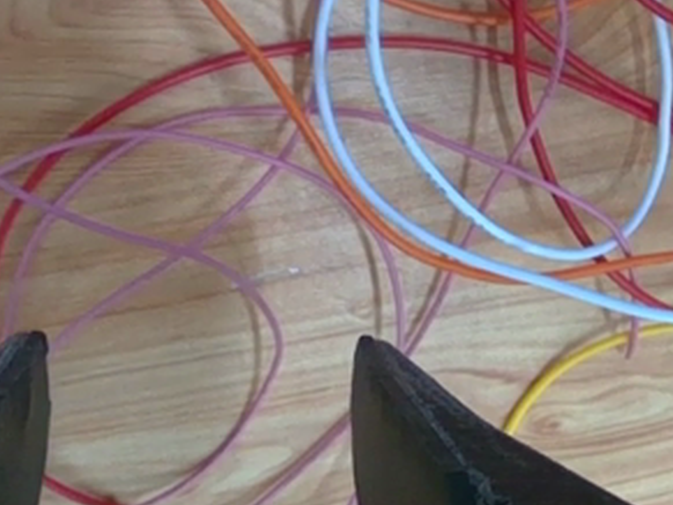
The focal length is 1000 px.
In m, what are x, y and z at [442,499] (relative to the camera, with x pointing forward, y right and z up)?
(0.093, 0.009, -0.022)

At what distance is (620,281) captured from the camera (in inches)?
7.47

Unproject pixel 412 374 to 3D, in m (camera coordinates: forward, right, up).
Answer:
(0.131, 0.009, -0.016)

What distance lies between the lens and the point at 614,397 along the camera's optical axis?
209mm

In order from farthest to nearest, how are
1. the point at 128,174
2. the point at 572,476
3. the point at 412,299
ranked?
the point at 412,299
the point at 128,174
the point at 572,476

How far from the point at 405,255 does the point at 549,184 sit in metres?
0.029

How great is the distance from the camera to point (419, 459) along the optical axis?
4.01 inches

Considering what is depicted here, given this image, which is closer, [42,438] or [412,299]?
[42,438]

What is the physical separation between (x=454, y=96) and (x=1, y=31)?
7.9cm

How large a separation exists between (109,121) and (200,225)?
0.080 feet

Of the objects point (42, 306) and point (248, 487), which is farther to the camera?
point (248, 487)

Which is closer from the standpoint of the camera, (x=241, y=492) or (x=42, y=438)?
(x=42, y=438)

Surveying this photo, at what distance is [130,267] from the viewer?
0.174m

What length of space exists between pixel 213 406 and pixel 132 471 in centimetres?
2.0

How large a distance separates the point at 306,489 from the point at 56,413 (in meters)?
0.052

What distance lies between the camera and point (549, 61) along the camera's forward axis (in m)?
0.185

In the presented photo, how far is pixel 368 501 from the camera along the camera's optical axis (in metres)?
0.130

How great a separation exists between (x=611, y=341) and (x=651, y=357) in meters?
0.013

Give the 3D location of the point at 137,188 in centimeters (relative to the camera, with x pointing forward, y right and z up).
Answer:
(17.1, -3.5, 1.1)

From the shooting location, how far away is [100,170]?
0.550 feet

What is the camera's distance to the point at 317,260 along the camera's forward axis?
18.3cm

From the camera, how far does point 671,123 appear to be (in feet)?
0.629

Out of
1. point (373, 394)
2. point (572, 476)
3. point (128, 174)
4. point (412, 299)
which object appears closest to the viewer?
point (572, 476)
